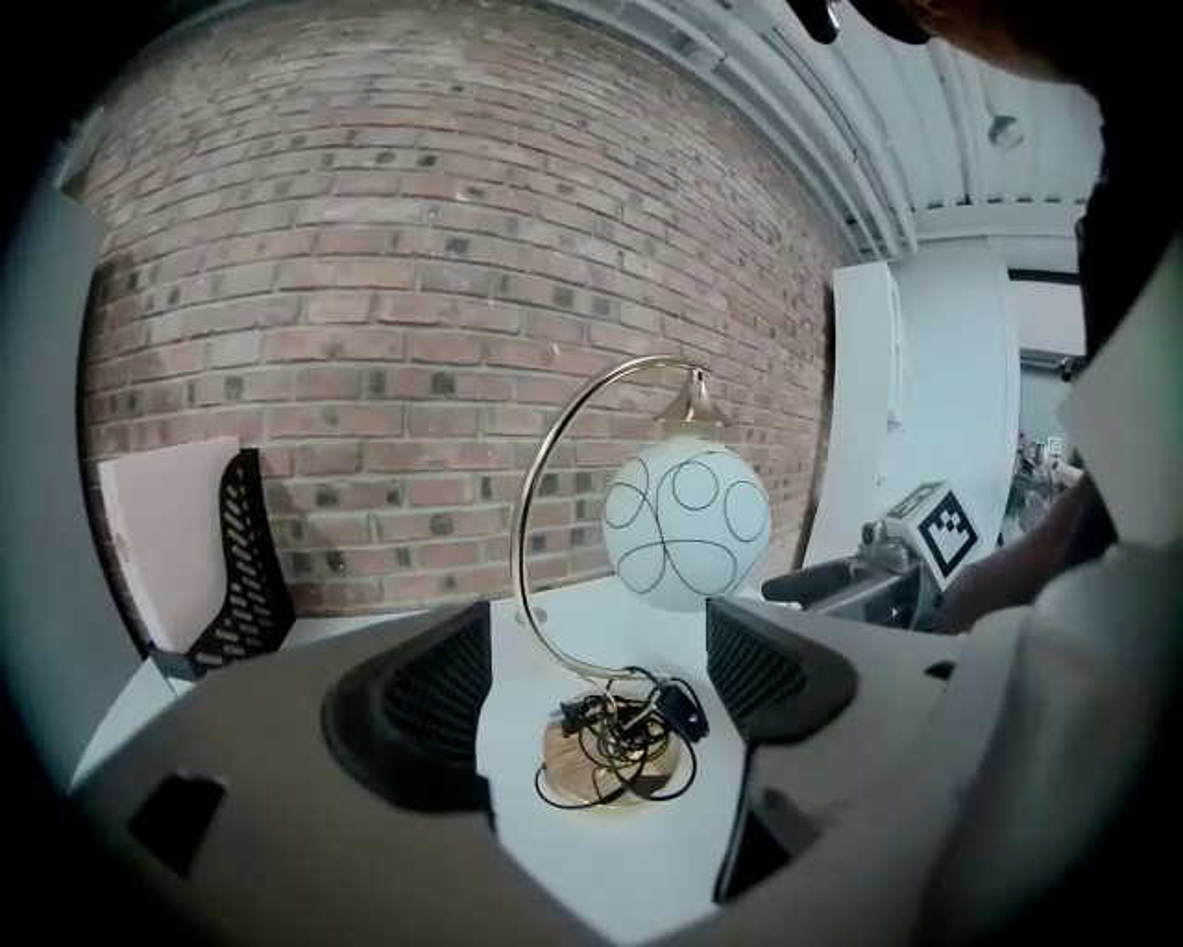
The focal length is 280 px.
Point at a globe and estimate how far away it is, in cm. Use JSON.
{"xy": [686, 522], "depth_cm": 15.7}
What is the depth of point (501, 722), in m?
0.262
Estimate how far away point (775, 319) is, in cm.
78.3
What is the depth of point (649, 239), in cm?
51.5
